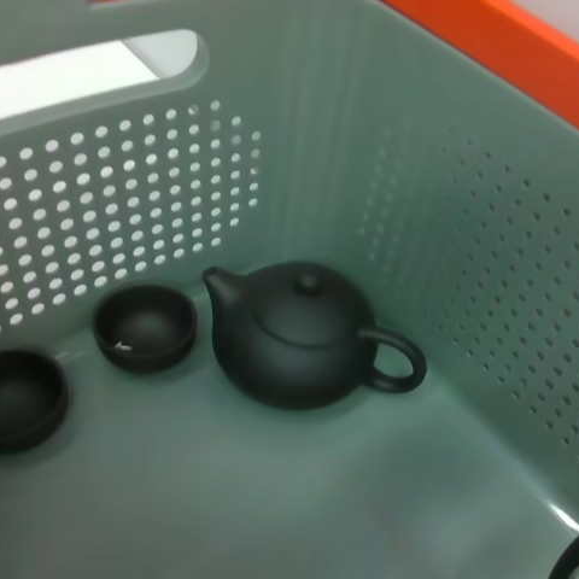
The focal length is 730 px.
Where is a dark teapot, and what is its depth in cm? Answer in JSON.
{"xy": [296, 338], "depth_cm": 32.9}
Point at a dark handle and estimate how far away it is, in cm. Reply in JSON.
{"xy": [392, 385], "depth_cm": 36.6}
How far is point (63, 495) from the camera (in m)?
0.308
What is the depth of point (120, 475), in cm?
31.8
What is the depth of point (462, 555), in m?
0.320
